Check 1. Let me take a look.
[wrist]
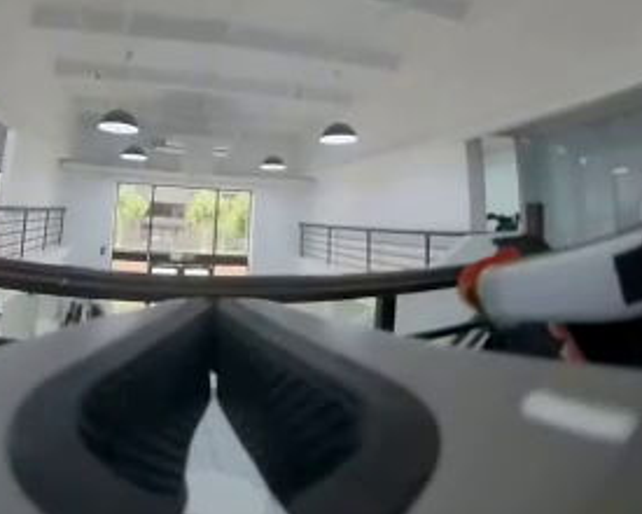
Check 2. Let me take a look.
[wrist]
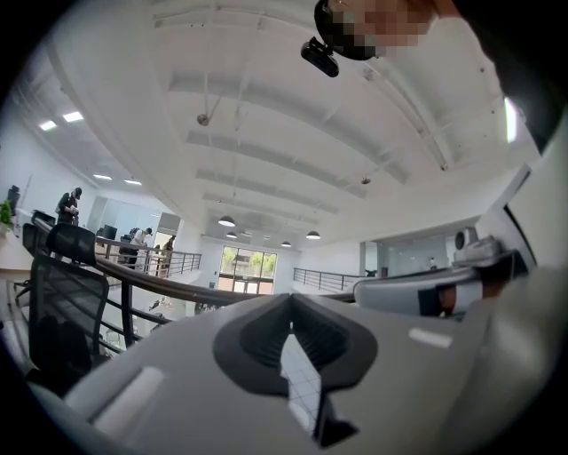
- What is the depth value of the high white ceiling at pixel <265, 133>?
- 2.51 metres
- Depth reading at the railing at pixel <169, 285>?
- 0.52 metres
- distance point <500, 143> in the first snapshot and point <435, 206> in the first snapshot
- 1.57 metres
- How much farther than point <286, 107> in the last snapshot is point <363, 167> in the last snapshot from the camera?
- 1.25 metres
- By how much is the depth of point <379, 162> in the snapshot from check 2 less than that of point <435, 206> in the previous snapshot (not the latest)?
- 2.73 metres
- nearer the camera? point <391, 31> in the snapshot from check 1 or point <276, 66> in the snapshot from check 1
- point <391, 31> in the snapshot from check 1
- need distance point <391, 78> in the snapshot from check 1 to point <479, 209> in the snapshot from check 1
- 2.59 metres
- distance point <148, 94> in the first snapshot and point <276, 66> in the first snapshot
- 2.44 metres
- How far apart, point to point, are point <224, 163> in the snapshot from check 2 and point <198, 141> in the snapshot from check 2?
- 0.97 metres
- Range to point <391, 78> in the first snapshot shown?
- 5.62 metres
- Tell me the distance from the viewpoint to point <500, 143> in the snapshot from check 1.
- 5.46 metres
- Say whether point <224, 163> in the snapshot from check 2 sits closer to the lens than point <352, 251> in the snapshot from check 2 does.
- yes
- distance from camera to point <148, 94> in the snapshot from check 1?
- 5.23 metres
